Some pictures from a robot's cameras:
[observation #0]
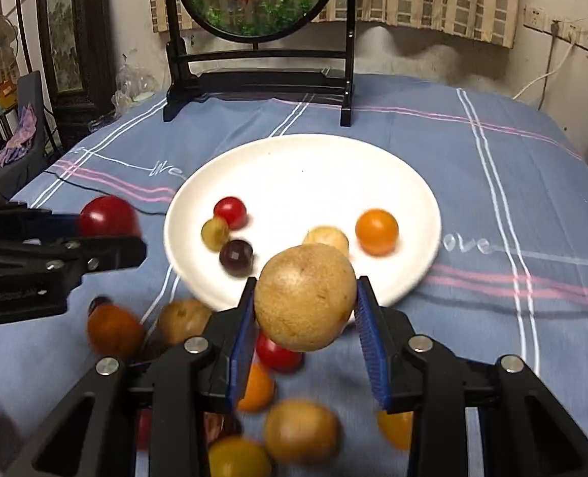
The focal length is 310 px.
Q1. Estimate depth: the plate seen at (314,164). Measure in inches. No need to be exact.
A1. 14 inches.

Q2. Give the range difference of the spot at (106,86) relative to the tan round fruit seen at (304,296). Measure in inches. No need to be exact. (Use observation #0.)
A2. 46 inches.

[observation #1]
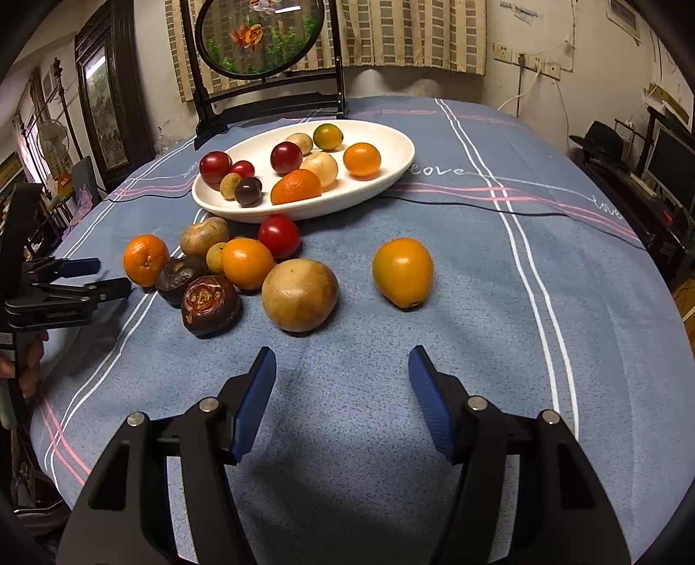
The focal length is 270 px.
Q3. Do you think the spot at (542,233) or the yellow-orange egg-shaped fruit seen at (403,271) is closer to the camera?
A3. The yellow-orange egg-shaped fruit seen at (403,271).

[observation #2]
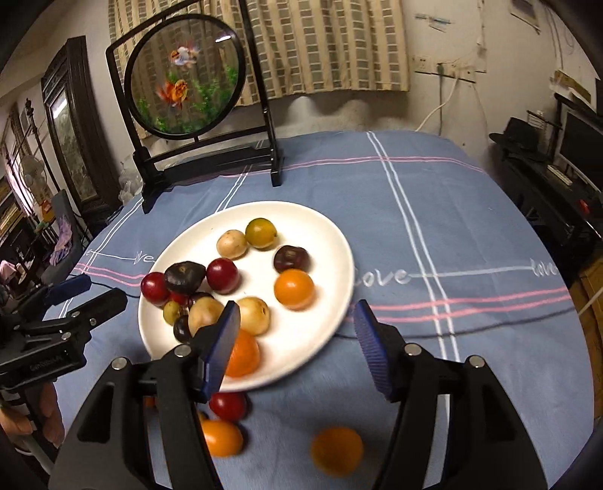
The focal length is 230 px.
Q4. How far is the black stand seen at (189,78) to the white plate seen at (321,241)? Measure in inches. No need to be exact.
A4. 17 inches.

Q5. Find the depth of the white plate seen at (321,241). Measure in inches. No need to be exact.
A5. 11 inches.

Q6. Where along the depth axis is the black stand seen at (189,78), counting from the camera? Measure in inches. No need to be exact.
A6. 14 inches.

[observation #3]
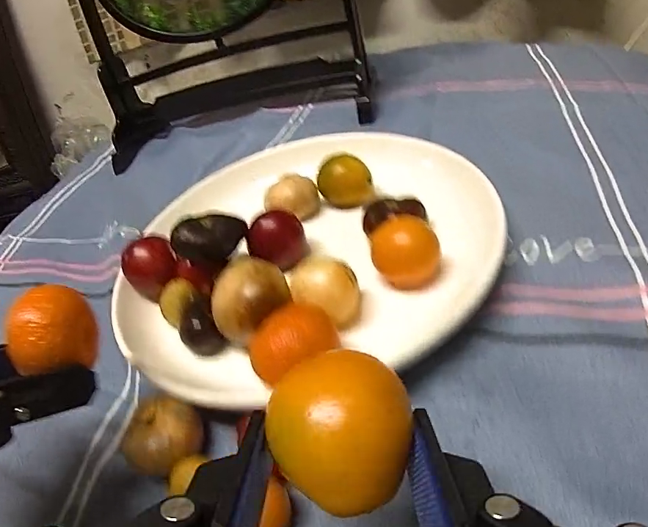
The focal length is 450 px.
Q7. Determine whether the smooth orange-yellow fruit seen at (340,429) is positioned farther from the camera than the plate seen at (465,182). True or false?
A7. False.

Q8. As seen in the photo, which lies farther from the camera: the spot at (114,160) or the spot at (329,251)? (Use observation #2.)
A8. The spot at (114,160).

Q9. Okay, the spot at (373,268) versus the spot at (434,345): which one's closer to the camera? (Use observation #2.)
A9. The spot at (434,345).

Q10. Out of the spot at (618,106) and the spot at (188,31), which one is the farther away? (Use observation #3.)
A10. The spot at (188,31).

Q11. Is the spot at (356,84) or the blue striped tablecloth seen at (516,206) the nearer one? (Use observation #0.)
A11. The blue striped tablecloth seen at (516,206).

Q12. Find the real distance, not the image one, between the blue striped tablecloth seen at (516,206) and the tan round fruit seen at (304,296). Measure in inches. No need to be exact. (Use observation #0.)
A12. 13 inches.

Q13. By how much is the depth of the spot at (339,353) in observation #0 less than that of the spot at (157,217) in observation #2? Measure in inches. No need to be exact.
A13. 8 inches.

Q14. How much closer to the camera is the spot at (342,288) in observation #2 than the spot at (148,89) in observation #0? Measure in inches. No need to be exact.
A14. 43 inches.

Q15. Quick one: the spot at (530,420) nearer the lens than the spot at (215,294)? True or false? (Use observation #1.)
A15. True.

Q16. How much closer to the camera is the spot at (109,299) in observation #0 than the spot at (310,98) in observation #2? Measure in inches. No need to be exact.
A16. 26 inches.

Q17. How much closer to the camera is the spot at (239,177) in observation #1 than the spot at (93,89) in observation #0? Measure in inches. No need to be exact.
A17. 37 inches.

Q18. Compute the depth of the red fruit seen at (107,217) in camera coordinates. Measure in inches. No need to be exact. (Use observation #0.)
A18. 6 inches.

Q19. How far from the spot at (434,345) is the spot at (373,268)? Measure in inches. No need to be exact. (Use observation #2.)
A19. 4 inches.

